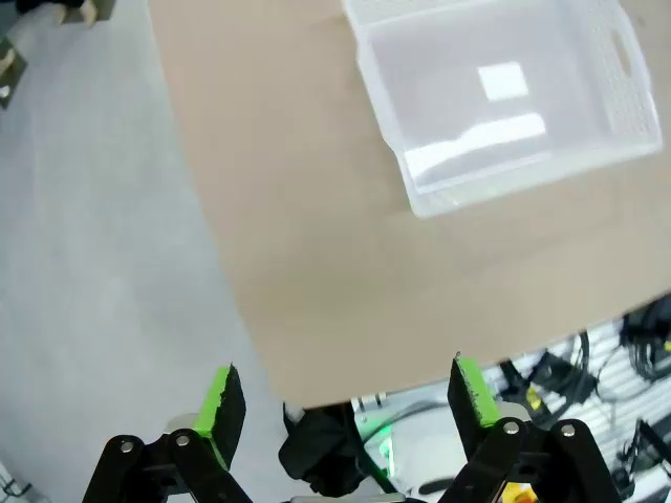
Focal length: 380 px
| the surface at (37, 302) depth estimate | 1516 mm. |
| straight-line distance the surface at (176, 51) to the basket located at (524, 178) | 401 mm. |
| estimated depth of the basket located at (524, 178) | 327 mm. |
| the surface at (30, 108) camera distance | 1294 mm. |
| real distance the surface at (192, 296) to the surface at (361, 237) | 1188 mm. |
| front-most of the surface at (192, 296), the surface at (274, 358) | The surface at (274, 358). |
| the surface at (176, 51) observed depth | 369 mm. |
